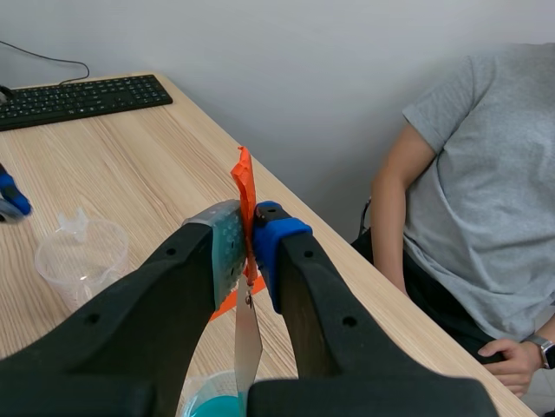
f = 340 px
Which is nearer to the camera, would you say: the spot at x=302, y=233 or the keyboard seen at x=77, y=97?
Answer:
the spot at x=302, y=233
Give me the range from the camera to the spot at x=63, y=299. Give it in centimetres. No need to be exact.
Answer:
41 cm
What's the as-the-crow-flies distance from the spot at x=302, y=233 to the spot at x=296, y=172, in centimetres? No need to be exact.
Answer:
99 cm
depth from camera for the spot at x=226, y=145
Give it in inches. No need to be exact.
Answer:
28 in
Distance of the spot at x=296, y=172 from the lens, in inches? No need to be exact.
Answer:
43 in
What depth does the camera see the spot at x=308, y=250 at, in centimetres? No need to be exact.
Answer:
9 cm
